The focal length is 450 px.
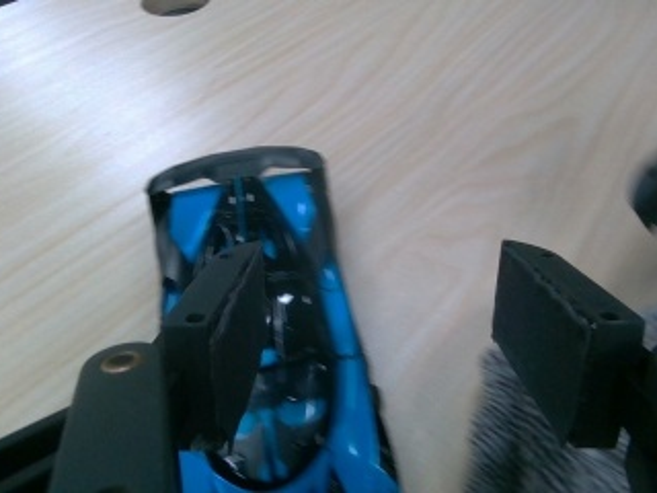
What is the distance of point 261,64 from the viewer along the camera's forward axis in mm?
272

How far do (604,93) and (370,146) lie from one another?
145 mm

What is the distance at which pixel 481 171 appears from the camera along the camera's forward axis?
0.216 meters

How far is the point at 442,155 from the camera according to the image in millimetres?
223

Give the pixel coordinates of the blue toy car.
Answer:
[257, 339]

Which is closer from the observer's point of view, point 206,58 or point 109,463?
point 109,463

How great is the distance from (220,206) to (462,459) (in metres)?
0.119

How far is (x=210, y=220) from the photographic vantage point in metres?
0.161

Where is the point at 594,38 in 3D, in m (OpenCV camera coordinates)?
(0.174, -0.137, 0.285)

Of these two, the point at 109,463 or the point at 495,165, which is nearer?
the point at 109,463

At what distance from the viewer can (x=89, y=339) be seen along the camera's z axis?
0.552ft

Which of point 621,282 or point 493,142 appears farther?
point 493,142

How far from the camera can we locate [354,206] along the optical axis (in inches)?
8.03

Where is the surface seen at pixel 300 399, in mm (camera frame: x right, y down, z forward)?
(-8, 44, 127)

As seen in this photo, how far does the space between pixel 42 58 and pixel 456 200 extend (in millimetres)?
266

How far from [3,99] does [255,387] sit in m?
0.241

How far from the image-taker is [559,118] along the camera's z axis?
0.784 ft

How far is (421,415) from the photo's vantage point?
0.149 meters
